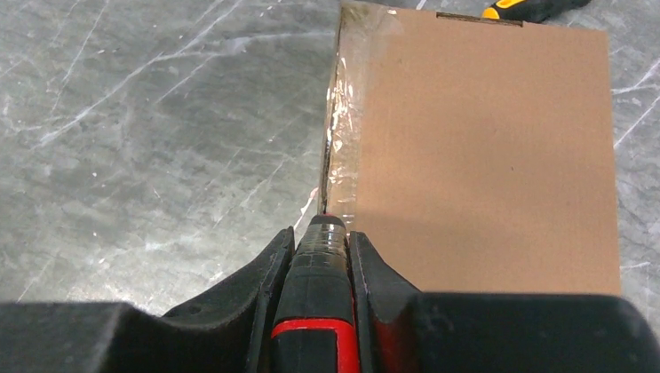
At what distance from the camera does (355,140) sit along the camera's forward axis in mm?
235

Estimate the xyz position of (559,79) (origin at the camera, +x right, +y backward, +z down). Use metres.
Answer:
(0.150, -0.248, -0.070)

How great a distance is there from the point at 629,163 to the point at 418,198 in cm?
20.8

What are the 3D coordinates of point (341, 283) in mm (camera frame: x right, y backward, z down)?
(3, -96, 24)

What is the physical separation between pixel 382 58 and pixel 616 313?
23.3cm

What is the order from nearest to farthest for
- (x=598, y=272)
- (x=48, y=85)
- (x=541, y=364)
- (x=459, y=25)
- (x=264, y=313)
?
(x=541, y=364)
(x=264, y=313)
(x=598, y=272)
(x=459, y=25)
(x=48, y=85)

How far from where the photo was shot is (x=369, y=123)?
23.7cm

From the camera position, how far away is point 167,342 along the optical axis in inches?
1.76

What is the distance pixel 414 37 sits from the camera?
249mm

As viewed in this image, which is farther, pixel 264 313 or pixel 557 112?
pixel 557 112

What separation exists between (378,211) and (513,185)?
86mm

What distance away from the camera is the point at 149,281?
0.28 m

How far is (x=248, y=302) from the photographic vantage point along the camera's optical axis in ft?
0.26

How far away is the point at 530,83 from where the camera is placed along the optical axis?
9.70 inches

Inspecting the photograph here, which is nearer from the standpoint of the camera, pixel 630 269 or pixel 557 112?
pixel 557 112

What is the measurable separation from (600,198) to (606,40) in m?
0.11

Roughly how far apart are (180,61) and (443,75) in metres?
0.20

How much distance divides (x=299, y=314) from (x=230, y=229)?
213 mm

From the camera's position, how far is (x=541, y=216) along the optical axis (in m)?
0.23

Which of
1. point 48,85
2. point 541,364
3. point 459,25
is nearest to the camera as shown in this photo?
point 541,364

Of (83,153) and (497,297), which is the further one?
(83,153)

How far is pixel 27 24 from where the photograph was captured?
0.31 m

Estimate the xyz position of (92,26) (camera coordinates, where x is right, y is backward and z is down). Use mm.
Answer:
(-189, -311, -128)
